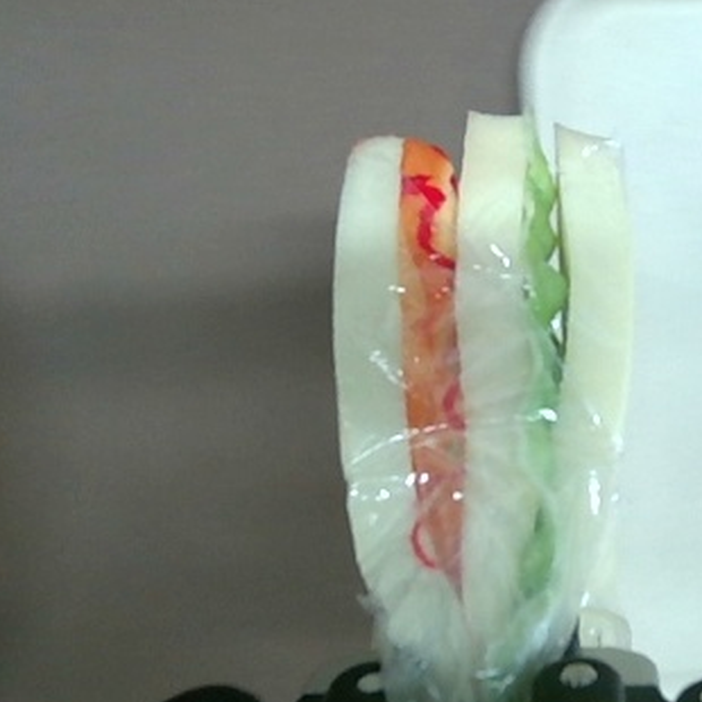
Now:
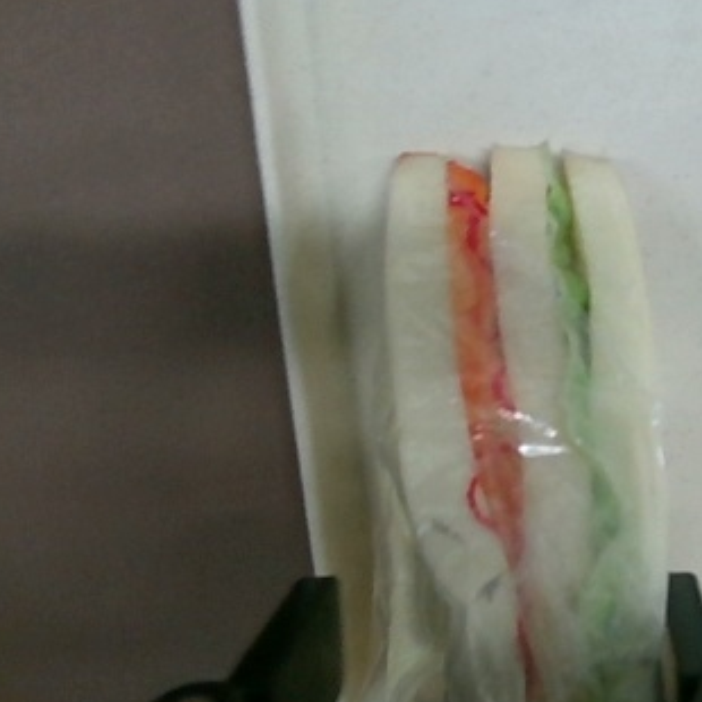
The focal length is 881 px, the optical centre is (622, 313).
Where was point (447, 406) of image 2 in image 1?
moved
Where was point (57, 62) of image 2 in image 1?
[402, 117]
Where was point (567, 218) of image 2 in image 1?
moved
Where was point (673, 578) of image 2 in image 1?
on the gripper
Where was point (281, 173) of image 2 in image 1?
hidden
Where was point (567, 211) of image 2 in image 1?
moved
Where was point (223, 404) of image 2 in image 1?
hidden
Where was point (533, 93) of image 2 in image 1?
out of view
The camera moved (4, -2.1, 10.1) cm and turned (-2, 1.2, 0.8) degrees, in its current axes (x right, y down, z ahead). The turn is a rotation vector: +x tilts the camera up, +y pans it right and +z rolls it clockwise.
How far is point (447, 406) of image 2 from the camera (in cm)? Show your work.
Match in image 1: it moved, so can't triangulate
Estimated depth ≈ 15.1 cm
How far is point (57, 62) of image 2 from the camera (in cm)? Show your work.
Match in image 1: (402, 117)
Lens distortion: small
Without the rotation = (402, 117) rotated by (2, -1.2, -0.8) degrees = (377, 87)
Shift in x = 377 − 57 = 320 px
Pixels from centre = 377 − 622 = -245 px
Depth = (focal length × move right − pixels from centre × move ahead) ÷ shift = (881 × 4 − (-245) × 10.1) ÷ 320 = (3524 − (-2474.5)) ÷ 320 = 5998.5 ÷ 320 = 18.7 cm
